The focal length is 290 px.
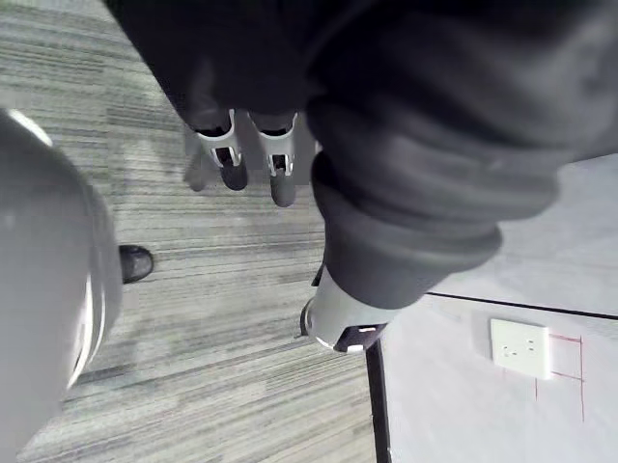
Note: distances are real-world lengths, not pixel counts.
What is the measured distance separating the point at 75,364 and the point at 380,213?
0.162 meters

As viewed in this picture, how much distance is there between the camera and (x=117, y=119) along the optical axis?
0.510m

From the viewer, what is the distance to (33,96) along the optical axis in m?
0.457

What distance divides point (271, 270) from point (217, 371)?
9.05 inches

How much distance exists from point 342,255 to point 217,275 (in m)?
0.529

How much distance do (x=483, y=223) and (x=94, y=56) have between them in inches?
26.58

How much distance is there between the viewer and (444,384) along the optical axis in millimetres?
645

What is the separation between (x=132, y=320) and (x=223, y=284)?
16.5 cm

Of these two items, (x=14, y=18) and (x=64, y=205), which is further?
(x=14, y=18)

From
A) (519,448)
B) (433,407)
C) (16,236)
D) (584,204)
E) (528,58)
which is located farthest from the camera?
(433,407)

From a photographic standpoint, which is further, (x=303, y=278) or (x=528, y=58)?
(x=303, y=278)

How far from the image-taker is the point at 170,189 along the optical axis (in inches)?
21.63

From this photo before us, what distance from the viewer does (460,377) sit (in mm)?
611

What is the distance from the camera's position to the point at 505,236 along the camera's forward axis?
51.2 cm

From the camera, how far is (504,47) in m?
0.038

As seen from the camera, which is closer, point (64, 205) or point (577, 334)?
point (64, 205)

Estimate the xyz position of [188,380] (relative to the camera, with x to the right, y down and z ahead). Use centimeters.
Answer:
(-24.7, 26.8, 57.0)

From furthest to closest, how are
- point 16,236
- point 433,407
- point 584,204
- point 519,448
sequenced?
point 433,407, point 519,448, point 584,204, point 16,236

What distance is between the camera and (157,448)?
54.5 centimetres

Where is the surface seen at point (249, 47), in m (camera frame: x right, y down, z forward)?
(-0.016, -0.047, 0.070)

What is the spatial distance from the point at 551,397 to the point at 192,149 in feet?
2.496

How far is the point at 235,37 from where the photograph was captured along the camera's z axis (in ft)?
0.220

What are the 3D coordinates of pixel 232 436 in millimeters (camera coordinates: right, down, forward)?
(-174, 403, 610)
